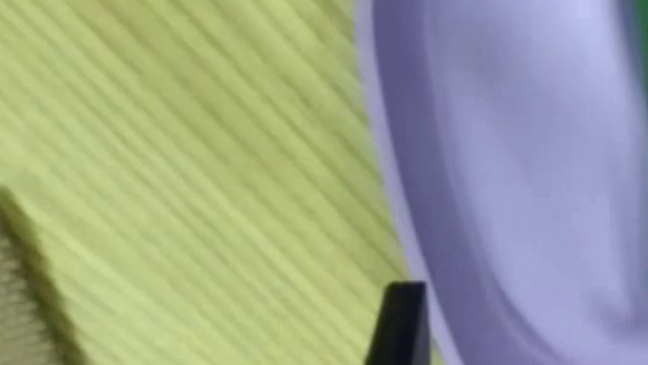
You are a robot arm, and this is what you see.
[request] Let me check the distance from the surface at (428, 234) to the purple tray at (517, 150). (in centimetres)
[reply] roughly 3.6 centimetres
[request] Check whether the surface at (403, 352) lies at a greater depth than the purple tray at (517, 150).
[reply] Nope.
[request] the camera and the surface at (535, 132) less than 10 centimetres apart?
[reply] Nope.
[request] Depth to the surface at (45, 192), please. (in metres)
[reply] Around 0.226 metres.
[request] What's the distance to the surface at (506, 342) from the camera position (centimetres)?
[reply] About 22.4 centimetres.
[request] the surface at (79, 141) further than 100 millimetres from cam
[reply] Yep.
